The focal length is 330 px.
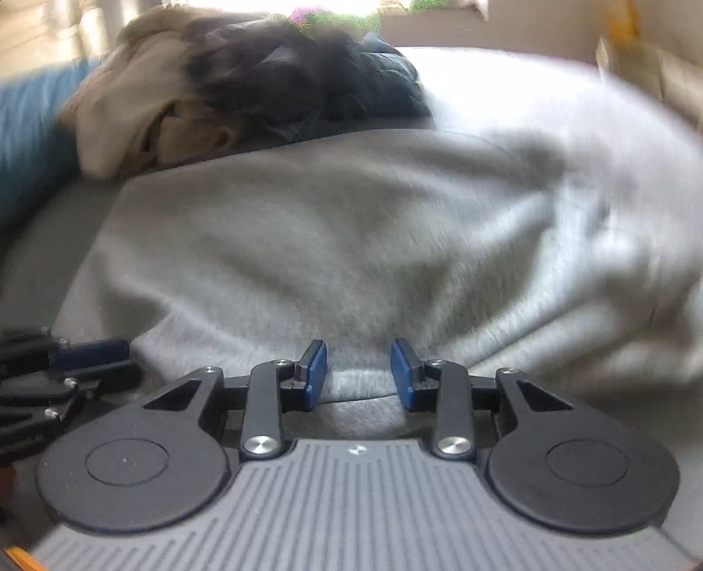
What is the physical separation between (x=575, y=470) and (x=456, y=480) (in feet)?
0.08

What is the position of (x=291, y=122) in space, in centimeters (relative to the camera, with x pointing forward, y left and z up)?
(32.8, 7.4, 17.1)

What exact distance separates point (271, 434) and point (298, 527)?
24mm

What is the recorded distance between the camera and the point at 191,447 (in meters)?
0.05

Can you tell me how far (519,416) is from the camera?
0.06 metres

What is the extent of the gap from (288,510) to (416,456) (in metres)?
0.03

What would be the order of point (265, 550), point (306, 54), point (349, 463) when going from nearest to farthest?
1. point (265, 550)
2. point (349, 463)
3. point (306, 54)

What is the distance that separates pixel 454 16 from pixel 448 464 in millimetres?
1964

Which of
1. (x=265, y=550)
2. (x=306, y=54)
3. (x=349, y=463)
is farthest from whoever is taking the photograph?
(x=306, y=54)

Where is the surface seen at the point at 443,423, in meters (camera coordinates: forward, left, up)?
(0.066, -0.019, -0.032)

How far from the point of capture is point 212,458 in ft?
0.17

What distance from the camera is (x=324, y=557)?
0.03 meters

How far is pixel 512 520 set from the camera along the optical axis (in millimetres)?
39

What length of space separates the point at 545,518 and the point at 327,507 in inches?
1.44

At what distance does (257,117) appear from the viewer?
1.022 ft

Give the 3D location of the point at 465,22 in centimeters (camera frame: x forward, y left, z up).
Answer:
(129.7, -57.9, 137.9)

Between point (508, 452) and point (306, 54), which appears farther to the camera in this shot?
point (306, 54)

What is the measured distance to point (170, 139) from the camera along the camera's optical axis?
32.6 centimetres

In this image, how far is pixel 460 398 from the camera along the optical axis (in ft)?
0.25

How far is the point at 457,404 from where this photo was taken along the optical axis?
72 mm

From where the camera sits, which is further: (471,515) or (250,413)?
(250,413)

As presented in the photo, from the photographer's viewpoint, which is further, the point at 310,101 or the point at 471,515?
the point at 310,101

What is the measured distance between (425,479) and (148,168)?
1.440ft
